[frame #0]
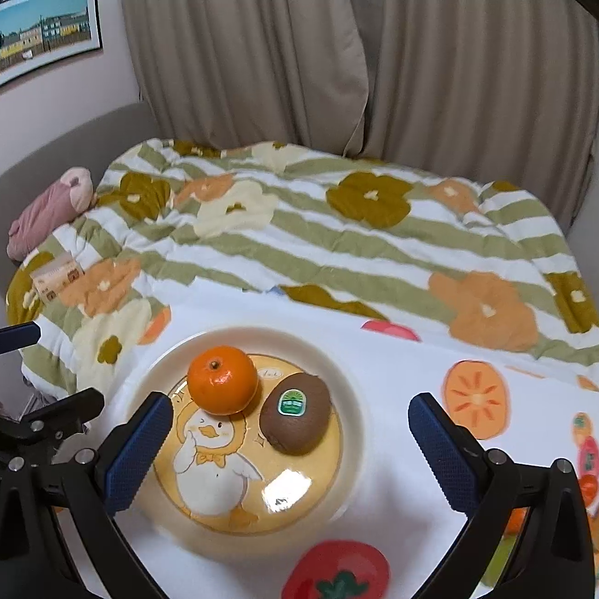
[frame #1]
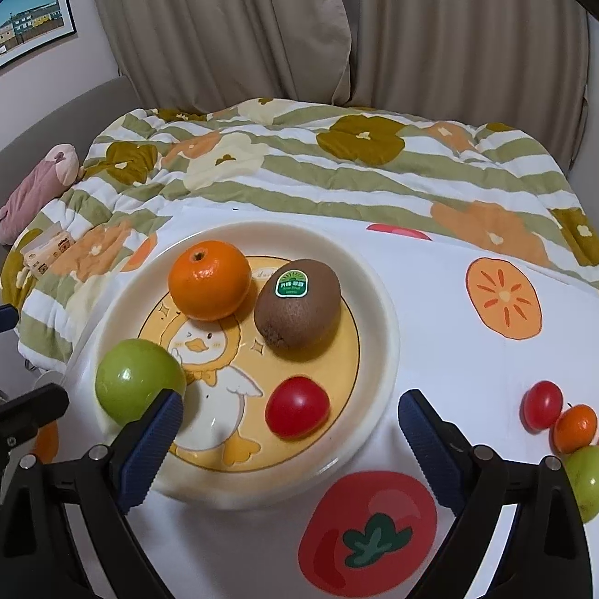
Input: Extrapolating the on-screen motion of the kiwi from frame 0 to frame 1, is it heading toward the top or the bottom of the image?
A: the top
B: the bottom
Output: A
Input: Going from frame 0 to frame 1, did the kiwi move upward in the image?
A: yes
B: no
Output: A
